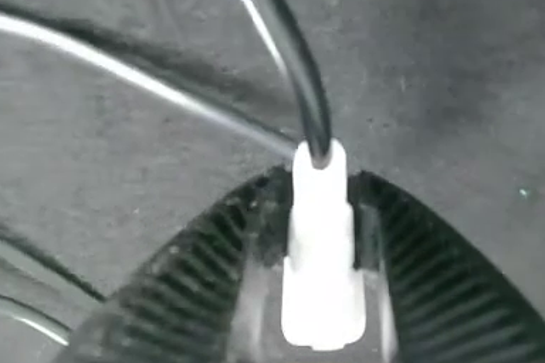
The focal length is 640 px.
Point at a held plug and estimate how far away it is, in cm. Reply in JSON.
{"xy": [325, 265], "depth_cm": 12.0}
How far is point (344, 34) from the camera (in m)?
0.125
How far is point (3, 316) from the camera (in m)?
0.228
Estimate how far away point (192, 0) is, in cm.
12.2
